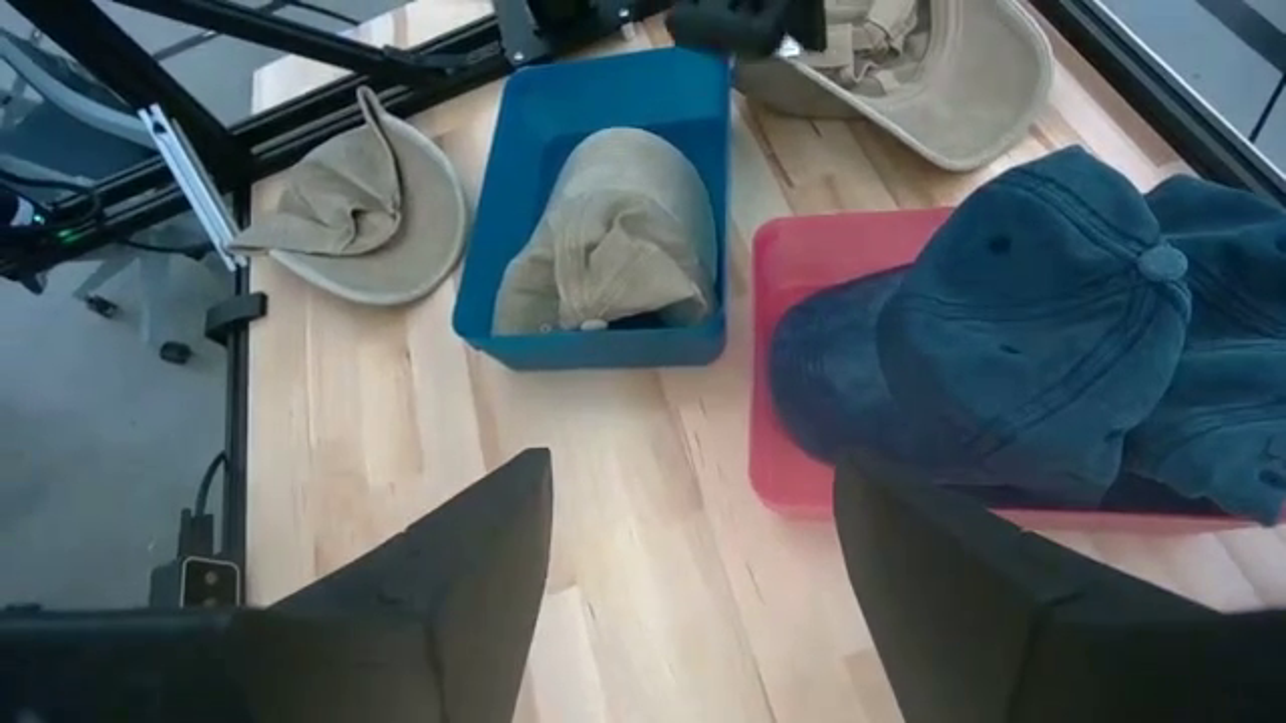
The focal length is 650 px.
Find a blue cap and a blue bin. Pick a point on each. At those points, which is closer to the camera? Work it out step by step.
Blue cap: pixel (1015, 348), depth ≈ 30.7 cm
Blue bin: pixel (654, 91), depth ≈ 54.2 cm
Comparison: 30.7 < 54.2
Answer: blue cap
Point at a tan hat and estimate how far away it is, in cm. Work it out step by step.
Location: (364, 227)
Opposite edges: (316, 285), (433, 144)
Span in pixels = sqrt((433 - 316)^2 + (285 - 144)^2) = 183 px
Real span ≈ 15.3 cm
Depth = focal length * real span / span in pixels = 650 * 15.3 / 183 = 54.3 cm
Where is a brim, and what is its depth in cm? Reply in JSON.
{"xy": [386, 278], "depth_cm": 55.0}
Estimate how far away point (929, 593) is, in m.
0.08
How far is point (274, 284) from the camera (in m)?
0.59
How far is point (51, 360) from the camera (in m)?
1.90
